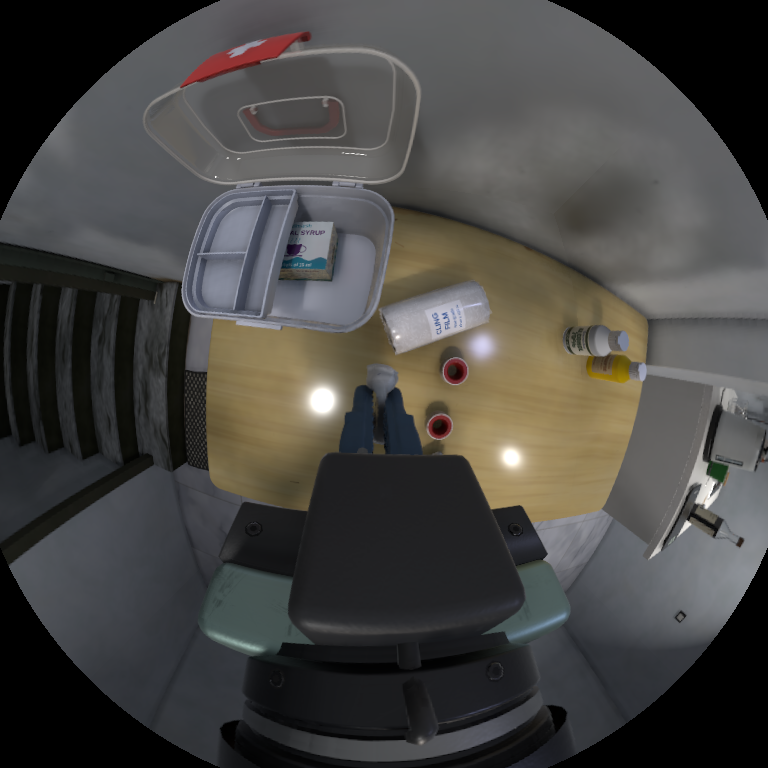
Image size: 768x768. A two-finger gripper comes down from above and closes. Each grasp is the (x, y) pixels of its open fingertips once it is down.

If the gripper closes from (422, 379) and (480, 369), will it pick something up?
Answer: Yes

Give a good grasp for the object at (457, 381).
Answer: [[445, 391], [456, 349]]

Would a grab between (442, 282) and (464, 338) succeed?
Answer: Yes

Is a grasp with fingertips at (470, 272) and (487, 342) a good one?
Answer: No

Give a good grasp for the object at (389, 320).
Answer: [[423, 284], [445, 346]]

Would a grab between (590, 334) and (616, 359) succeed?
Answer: Yes

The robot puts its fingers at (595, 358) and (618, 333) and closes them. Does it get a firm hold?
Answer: Yes

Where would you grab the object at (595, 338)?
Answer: [[603, 321], [605, 361]]

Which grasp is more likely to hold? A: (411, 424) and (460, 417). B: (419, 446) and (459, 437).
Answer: A

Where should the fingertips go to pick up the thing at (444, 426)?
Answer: [[421, 437], [452, 408]]

